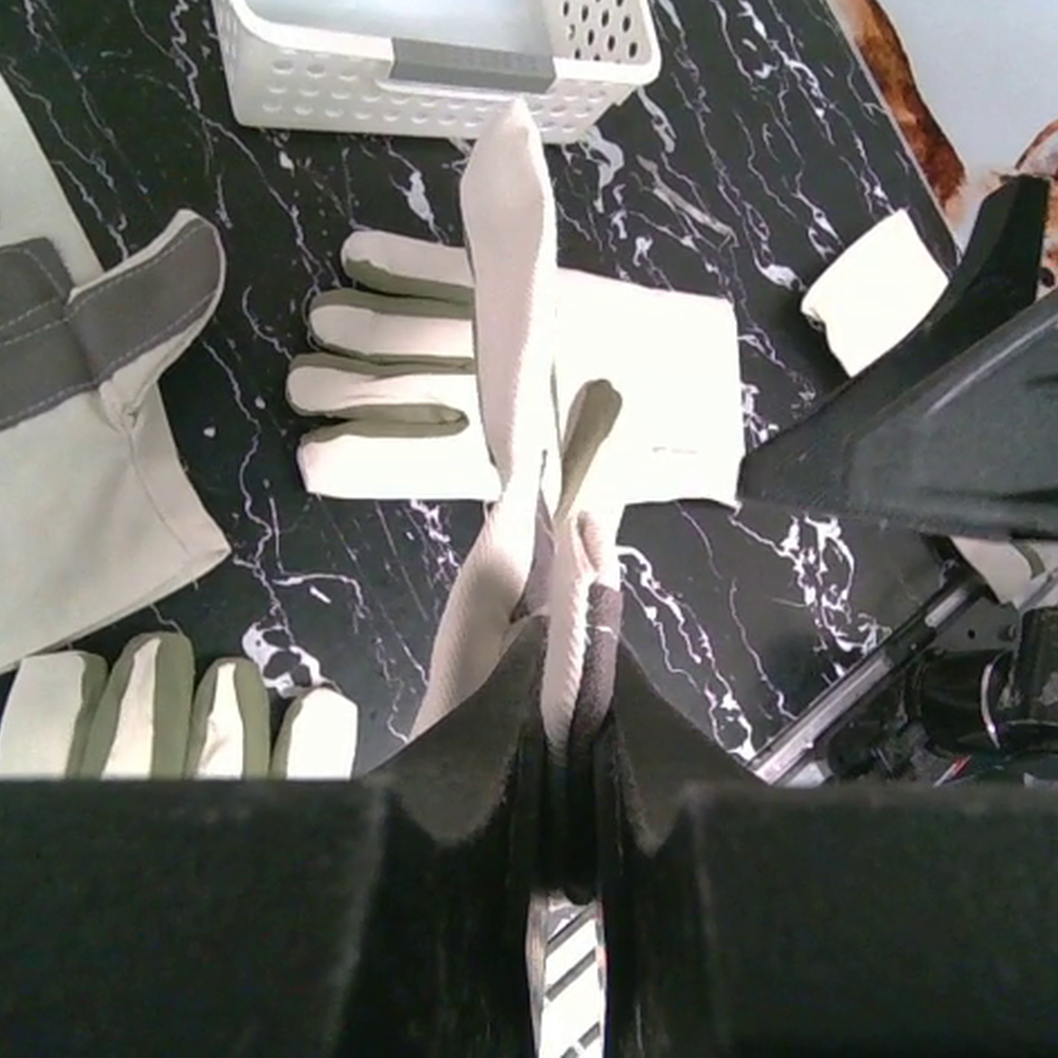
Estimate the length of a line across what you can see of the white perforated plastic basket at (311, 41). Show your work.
Actual size ≈ 20.8 cm
Edges: (225, 61), (659, 61)
Apparent size = 659 − 225 = 434 px
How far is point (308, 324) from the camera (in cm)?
41.8
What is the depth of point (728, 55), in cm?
58.9
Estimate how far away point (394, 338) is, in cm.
43.4
